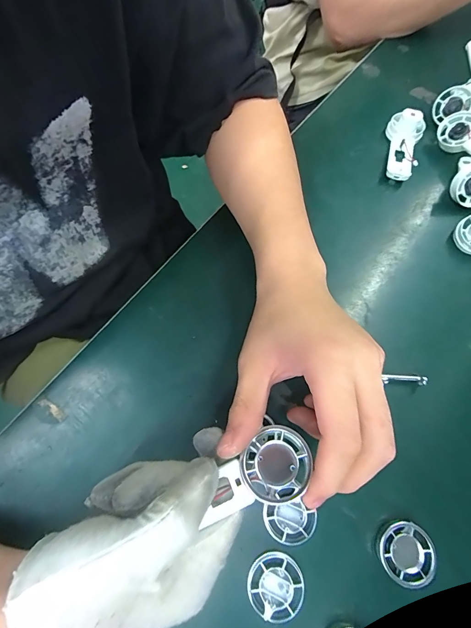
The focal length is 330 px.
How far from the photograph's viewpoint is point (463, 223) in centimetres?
33.9

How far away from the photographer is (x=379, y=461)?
0.560ft

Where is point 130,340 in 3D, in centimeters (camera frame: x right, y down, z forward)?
(-9.7, 2.5, 30.5)

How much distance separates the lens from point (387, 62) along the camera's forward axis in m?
0.453

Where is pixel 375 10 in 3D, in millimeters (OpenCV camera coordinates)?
(194, -420, 456)

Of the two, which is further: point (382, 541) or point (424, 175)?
point (424, 175)

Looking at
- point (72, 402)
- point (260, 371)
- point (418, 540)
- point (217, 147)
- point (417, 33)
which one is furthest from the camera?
point (417, 33)

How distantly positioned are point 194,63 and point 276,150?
9.3 centimetres

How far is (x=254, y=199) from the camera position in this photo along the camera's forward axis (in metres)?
0.274

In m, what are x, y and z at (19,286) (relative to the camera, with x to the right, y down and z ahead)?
(-0.218, -0.028, 0.333)

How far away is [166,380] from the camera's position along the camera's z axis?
11.55 inches

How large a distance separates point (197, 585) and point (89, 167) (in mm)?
331

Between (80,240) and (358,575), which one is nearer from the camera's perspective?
(358,575)

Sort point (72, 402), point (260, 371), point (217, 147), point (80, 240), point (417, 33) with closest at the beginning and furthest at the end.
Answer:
point (260, 371) < point (72, 402) < point (217, 147) < point (80, 240) < point (417, 33)

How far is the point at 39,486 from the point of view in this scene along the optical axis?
25.9 cm

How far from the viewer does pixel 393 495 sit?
0.261 meters

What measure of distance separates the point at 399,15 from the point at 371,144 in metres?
0.227

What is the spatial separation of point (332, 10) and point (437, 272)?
407 mm

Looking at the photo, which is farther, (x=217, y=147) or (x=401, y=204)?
(x=401, y=204)

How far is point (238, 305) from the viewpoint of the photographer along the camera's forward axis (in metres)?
0.315

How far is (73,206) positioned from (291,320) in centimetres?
26.2

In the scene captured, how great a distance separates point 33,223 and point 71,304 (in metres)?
0.100

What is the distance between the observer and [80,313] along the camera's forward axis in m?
0.379
